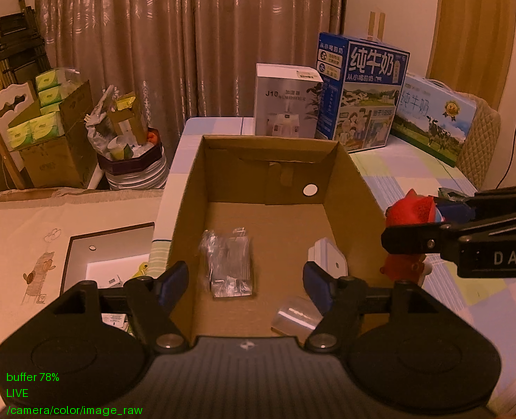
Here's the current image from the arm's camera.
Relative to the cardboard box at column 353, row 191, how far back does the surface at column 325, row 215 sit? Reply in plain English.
It's 0.106 m deeper.

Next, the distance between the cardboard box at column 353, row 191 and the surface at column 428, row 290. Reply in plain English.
About 0.207 m apart.

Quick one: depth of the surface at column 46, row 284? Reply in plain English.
The depth is 0.552 m.

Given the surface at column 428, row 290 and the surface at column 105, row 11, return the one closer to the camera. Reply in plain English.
The nearer one is the surface at column 428, row 290.

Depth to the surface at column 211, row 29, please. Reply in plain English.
Roughly 1.187 m.

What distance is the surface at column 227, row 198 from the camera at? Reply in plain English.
0.447 m.

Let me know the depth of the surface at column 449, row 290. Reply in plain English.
Looks like 0.328 m.

